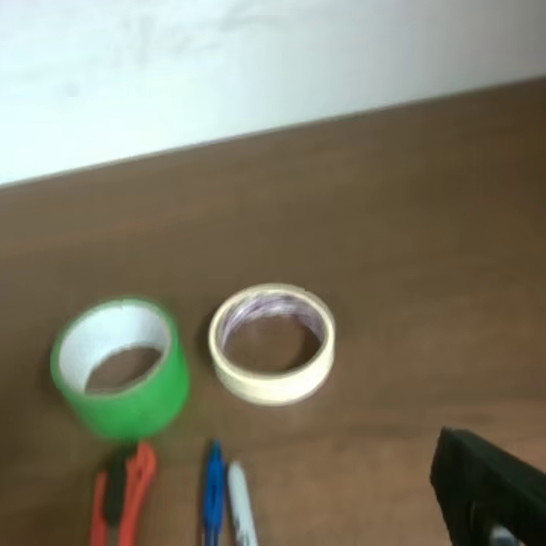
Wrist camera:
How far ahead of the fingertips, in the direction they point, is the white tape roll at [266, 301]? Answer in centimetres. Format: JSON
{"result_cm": 27.8}
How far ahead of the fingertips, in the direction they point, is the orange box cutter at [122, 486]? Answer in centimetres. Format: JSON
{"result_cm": 15.3}
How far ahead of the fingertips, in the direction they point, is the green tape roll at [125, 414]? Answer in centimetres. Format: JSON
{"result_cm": 18.0}
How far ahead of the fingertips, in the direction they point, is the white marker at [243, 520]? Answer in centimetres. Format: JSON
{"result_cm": 12.7}
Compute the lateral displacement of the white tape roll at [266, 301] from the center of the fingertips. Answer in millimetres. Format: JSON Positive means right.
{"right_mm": 48}
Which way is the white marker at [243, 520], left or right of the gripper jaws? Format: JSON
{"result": "right"}
